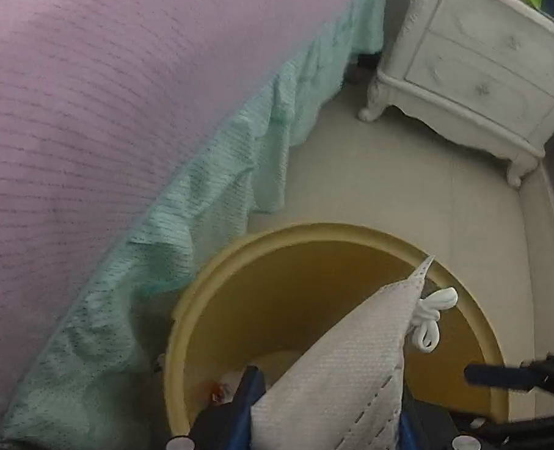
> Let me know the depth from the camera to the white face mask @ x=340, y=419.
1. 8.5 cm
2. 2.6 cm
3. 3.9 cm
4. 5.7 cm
1.
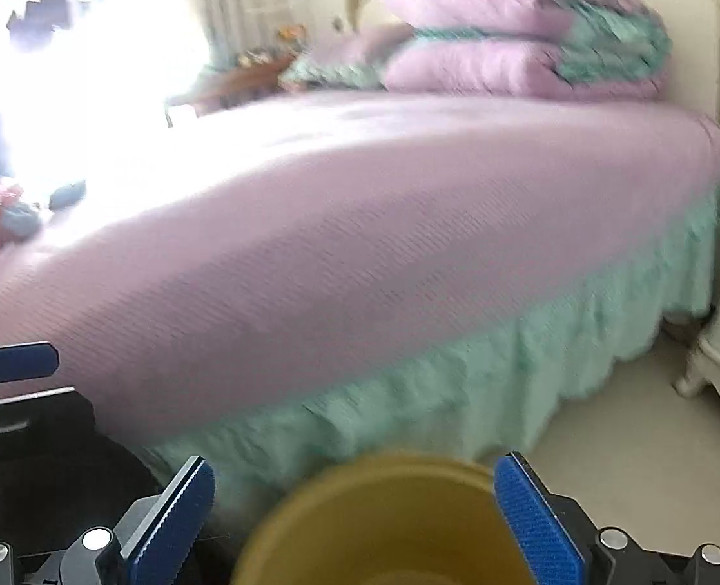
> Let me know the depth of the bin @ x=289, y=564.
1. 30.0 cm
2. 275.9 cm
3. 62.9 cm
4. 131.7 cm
1.
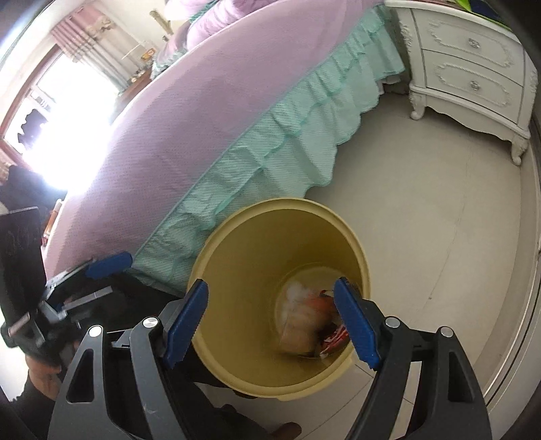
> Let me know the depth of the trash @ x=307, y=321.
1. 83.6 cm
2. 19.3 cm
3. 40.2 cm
3.
